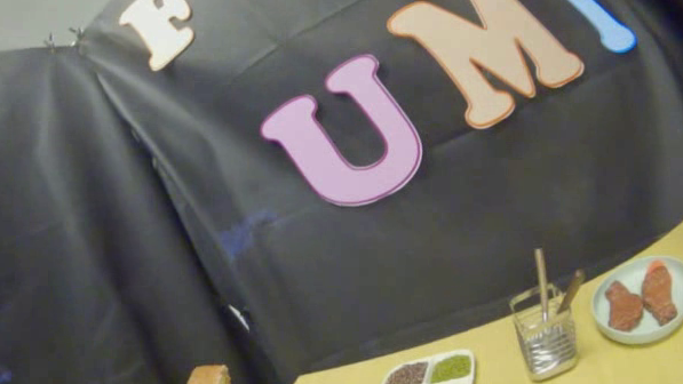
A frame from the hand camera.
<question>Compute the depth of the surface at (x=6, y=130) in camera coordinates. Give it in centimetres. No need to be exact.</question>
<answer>61 centimetres</answer>
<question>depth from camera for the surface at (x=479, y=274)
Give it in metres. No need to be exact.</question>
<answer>0.75 metres</answer>
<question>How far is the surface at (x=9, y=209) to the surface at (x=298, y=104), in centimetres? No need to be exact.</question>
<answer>67 centimetres</answer>
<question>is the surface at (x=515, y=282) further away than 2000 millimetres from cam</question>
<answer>no</answer>
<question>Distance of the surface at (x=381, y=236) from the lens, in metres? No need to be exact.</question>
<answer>0.80 metres</answer>
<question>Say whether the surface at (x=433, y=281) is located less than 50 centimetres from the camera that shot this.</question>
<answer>no</answer>
